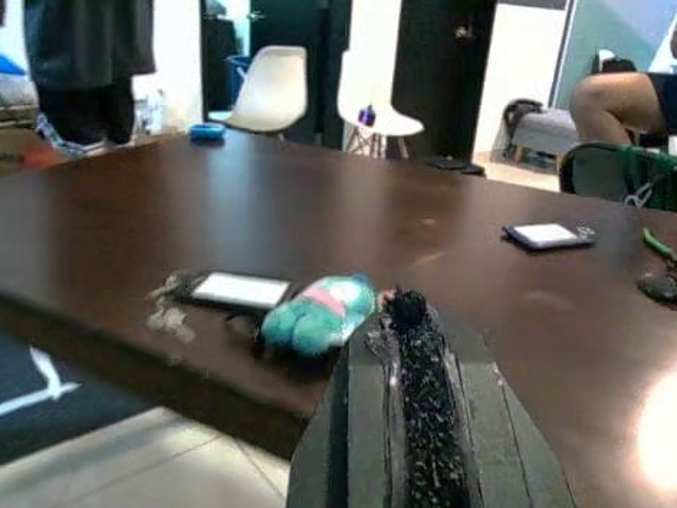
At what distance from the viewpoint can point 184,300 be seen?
0.49 metres

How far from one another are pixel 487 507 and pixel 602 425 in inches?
14.00

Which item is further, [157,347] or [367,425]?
[157,347]

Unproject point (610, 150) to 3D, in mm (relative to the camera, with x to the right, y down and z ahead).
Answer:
(531, -202, 1127)

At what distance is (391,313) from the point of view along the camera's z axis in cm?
10.1

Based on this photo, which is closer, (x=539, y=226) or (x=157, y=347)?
(x=157, y=347)

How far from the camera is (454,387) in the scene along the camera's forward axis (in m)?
0.08

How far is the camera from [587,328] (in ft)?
1.64

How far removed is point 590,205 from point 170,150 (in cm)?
68.9

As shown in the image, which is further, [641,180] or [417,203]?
[641,180]

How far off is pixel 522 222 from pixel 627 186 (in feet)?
1.67

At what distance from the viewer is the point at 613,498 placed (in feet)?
1.03

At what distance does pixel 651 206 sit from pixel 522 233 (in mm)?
546

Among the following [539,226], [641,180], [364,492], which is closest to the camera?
[364,492]

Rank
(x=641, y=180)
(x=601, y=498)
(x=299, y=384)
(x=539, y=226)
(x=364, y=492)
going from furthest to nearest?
(x=641, y=180)
(x=539, y=226)
(x=299, y=384)
(x=601, y=498)
(x=364, y=492)

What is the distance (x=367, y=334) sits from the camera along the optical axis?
0.318ft

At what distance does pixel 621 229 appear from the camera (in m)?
0.79

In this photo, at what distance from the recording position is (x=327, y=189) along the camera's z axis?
2.849 feet

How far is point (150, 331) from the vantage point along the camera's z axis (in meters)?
0.44

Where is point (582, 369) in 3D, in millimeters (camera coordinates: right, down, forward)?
(186, 88, 439)

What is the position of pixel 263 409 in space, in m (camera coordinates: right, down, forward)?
(-0.048, 0.101, 0.376)

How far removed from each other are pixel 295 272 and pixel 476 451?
48.8 centimetres
